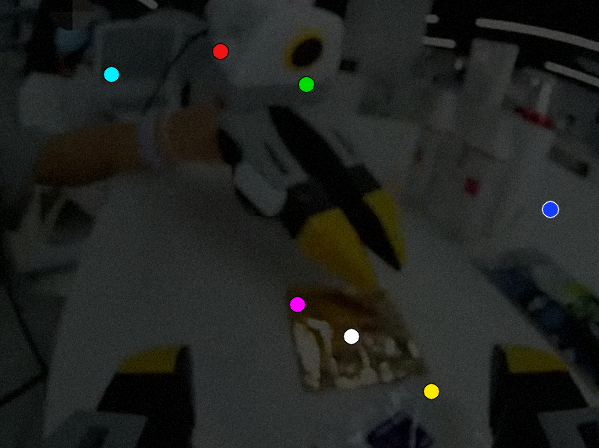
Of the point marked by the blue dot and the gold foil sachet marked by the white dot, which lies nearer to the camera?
the gold foil sachet marked by the white dot
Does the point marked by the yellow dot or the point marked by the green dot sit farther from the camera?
the point marked by the green dot
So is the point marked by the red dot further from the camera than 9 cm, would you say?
yes
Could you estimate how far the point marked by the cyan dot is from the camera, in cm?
117.5 cm
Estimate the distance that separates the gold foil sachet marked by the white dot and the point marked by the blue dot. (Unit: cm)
42.2 cm
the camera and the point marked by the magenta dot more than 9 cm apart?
yes
